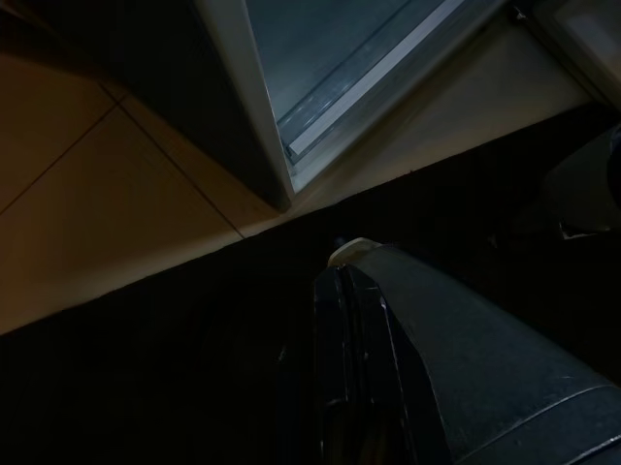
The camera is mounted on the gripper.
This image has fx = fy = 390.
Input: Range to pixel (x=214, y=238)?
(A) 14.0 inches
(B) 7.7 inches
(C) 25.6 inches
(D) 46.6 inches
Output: (C)
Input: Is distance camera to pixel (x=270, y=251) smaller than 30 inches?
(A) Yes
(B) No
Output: (A)
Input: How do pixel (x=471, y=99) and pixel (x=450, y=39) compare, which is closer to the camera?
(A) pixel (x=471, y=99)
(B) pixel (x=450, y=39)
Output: (B)
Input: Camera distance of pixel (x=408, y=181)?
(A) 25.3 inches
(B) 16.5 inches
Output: (A)
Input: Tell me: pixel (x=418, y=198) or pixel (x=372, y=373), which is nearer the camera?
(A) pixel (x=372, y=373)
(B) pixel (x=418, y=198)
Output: (A)
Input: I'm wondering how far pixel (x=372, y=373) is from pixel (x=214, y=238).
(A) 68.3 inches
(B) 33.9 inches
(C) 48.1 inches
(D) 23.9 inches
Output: (D)
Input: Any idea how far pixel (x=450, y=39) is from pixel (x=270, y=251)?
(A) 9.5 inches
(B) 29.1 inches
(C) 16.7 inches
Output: (C)
